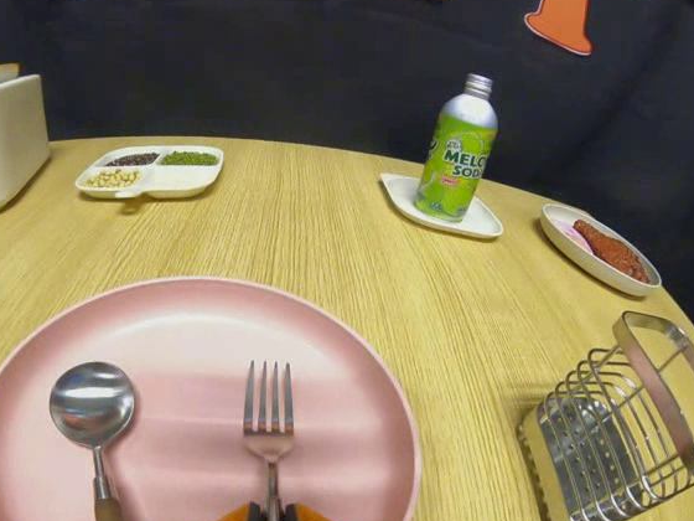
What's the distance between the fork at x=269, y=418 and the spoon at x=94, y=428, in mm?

80

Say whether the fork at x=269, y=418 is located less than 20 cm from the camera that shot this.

yes

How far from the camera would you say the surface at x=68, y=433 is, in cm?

13.0

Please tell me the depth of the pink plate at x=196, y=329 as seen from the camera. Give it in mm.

212

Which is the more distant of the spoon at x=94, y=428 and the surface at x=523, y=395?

surface at x=523, y=395

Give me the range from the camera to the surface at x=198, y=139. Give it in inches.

22.5

